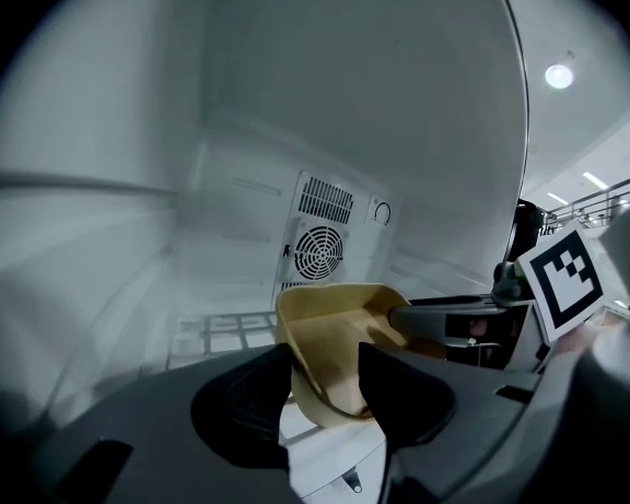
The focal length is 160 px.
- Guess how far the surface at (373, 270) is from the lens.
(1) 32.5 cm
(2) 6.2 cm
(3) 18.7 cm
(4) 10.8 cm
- (1) 32.5 cm
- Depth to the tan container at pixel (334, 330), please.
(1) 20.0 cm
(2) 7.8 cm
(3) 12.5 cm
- (3) 12.5 cm
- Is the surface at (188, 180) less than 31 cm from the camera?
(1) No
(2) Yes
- (2) Yes
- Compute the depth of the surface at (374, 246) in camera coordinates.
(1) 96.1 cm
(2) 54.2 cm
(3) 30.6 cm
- (3) 30.6 cm
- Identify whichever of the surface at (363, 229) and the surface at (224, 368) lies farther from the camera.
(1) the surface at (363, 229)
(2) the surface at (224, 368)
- (1) the surface at (363, 229)
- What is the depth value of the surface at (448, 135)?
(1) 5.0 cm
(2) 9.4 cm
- (2) 9.4 cm
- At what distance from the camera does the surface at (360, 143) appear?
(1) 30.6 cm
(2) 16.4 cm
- (2) 16.4 cm
